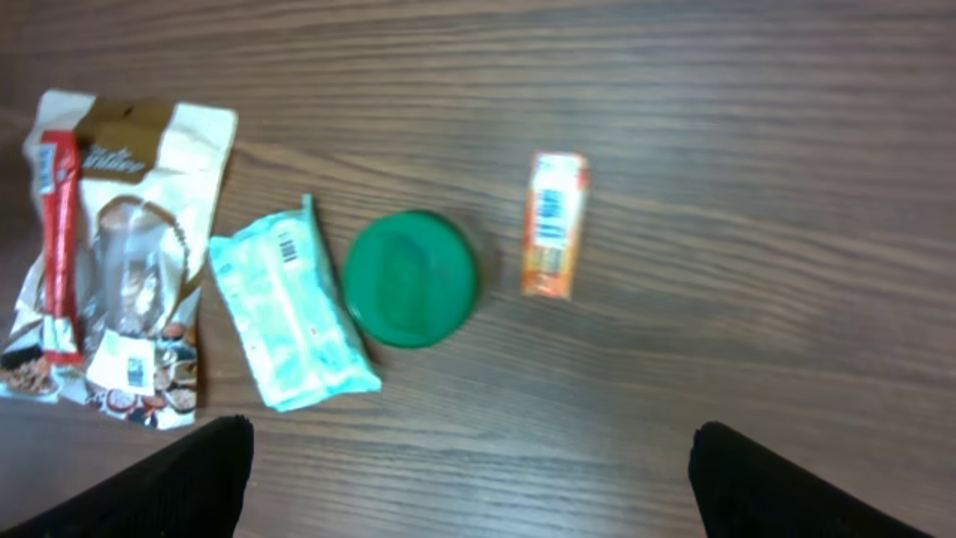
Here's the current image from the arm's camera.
Which way is the red wrapper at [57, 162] from the fingertips, left or right, and how far? A rough figure will do.
left 28 cm

Am I, at my fingertips, closer than 20 cm to the green packet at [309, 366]?
no

Moving forward 30 cm along where it's aimed, does the hand stay short of the green lid?
no

Say whether the arm needs to shift left or right to align with the green lid.
left

I'd like the distance from the camera to the red wrapper. A rough figure will do.
32 cm

